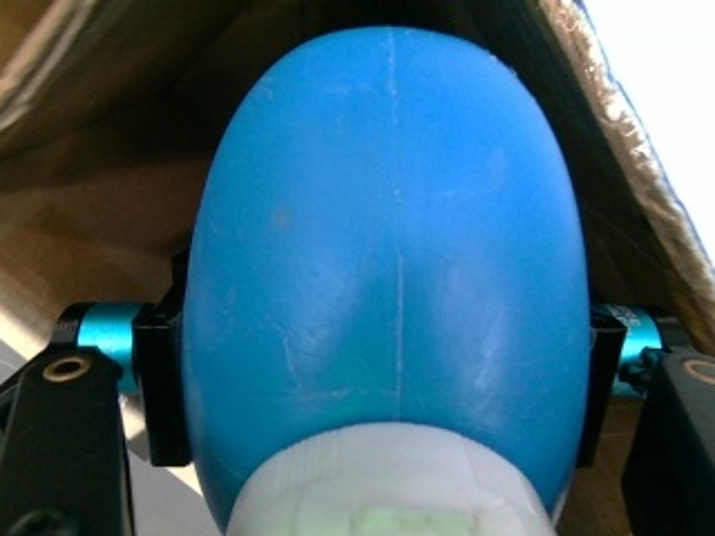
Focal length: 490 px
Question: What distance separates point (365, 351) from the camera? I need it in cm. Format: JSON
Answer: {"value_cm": 6.6}

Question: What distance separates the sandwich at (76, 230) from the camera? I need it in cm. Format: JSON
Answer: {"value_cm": null}

